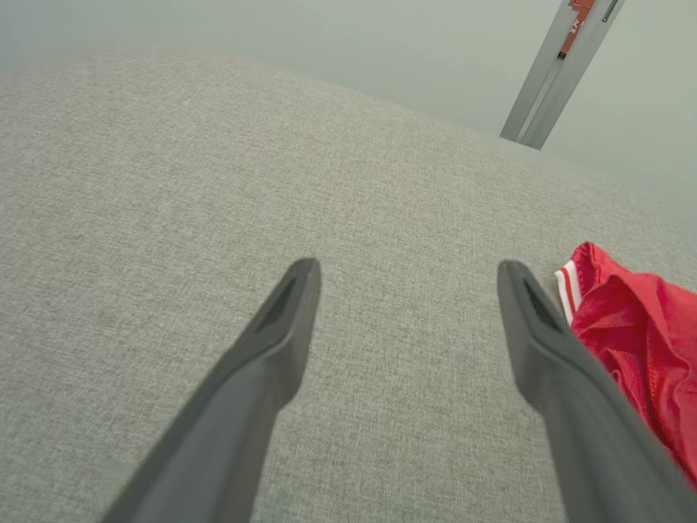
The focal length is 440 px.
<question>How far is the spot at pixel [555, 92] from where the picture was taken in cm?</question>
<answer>67.8 centimetres</answer>
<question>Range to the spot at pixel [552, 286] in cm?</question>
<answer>26.5 centimetres</answer>
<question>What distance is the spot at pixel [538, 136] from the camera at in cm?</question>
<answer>73.1 centimetres</answer>
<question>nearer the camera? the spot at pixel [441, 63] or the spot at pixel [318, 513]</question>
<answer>the spot at pixel [318, 513]</answer>
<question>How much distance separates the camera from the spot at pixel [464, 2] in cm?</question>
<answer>62.8 centimetres</answer>
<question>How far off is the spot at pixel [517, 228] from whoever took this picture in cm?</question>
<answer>30.3 centimetres</answer>
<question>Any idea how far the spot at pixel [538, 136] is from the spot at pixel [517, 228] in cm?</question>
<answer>51.6 centimetres</answer>
